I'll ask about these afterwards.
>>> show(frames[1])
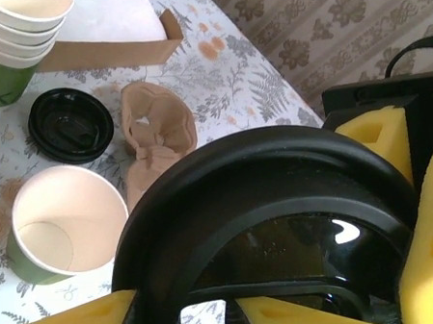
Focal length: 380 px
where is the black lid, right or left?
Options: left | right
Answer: left
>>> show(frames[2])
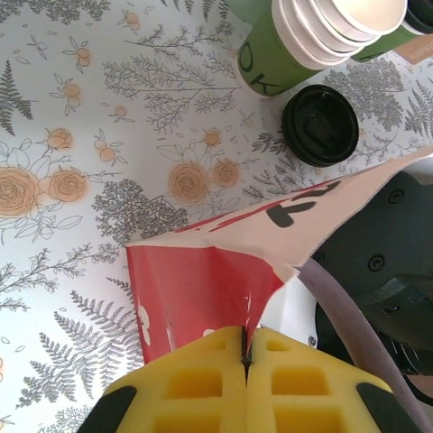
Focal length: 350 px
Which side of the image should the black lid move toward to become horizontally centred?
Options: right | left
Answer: left
